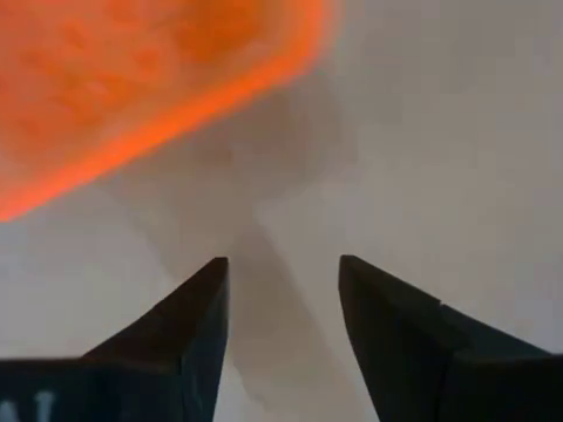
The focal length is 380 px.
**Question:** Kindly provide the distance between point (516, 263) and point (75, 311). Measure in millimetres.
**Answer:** Approx. 205 mm.

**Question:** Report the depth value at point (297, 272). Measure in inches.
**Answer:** Approx. 6.8 in.

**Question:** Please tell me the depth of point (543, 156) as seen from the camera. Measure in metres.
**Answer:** Approx. 0.166 m.

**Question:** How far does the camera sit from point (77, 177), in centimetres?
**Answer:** Approx. 14.1 cm.

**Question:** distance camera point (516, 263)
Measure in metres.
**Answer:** Approx. 0.186 m.

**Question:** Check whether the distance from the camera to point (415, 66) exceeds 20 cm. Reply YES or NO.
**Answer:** NO.

